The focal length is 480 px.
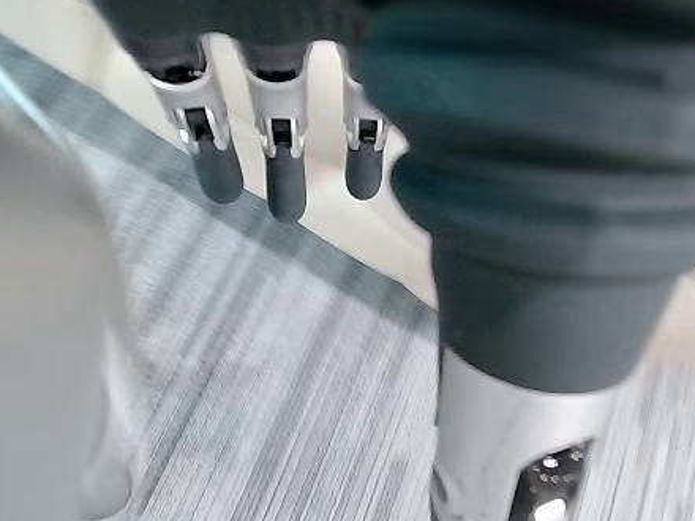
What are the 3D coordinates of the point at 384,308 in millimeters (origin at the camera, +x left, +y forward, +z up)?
(-52, 679, -68)

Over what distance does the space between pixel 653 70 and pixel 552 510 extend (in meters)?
0.066

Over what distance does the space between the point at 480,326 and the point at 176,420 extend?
53.6 centimetres

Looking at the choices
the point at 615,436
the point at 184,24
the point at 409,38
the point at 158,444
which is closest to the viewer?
the point at 409,38

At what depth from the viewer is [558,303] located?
0.203 ft

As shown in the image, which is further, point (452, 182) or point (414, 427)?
point (414, 427)

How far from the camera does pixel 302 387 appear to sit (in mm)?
606

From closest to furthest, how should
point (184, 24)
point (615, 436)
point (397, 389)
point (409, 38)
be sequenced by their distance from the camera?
point (409, 38) → point (184, 24) → point (397, 389) → point (615, 436)

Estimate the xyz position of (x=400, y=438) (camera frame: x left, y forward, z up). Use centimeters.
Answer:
(-7.4, 66.4, -25.3)

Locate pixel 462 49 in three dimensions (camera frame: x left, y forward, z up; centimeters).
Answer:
(-1.3, 5.5, 2.4)

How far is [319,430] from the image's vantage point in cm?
60.9

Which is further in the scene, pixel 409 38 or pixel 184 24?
pixel 184 24

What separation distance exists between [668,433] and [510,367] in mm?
1183

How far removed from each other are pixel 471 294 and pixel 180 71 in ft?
0.335

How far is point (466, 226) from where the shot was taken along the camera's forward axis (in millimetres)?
64

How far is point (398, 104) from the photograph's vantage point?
0.208ft

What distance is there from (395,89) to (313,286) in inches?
22.69

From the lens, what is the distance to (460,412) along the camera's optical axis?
7.5 cm

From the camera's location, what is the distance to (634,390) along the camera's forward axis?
0.930 m

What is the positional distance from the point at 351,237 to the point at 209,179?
44.2 cm

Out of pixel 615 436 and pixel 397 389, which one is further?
pixel 615 436

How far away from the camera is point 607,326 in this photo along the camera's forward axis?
61mm

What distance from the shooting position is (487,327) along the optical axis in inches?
2.68
